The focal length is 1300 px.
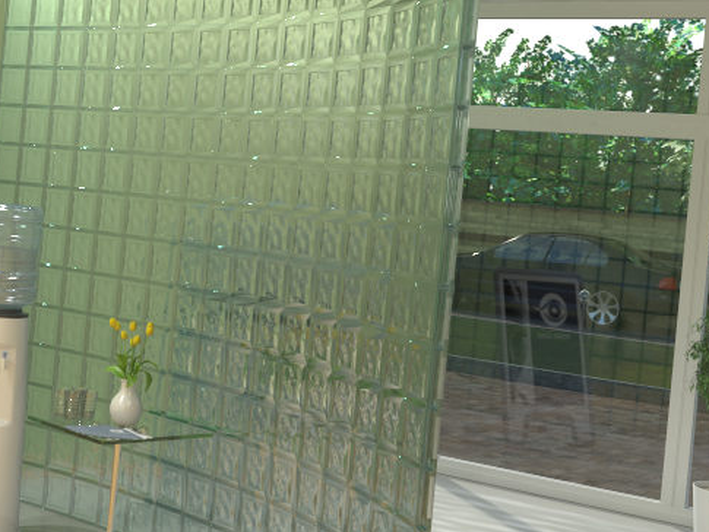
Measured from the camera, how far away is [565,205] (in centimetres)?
791

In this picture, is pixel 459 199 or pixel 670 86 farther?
pixel 670 86

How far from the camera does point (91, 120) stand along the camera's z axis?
630cm

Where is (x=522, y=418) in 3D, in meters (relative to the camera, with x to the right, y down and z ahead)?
(1.03, 0.93, 8.05)

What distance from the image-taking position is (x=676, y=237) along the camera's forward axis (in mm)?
7576

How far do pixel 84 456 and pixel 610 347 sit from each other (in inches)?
127

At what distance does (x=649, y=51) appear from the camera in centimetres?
765

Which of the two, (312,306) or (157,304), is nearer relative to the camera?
(312,306)

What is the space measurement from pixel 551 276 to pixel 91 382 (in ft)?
9.97

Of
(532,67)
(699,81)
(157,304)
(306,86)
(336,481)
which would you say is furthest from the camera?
(532,67)

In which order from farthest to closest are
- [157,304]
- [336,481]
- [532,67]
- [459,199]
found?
[532,67] → [157,304] → [336,481] → [459,199]

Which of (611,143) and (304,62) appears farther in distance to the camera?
(611,143)

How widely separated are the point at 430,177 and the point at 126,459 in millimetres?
2450

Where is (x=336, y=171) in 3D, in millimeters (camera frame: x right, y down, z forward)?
(-69, -370, 5076)

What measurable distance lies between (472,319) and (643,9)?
7.07 ft

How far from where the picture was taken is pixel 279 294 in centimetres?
537

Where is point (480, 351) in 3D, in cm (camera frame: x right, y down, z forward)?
(78, 53, 820)

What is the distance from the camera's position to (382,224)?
475cm

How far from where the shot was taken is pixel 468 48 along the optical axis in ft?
14.1

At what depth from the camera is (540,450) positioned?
799cm

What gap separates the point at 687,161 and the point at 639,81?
561 millimetres

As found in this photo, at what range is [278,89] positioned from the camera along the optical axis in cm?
544

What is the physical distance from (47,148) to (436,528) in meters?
2.82
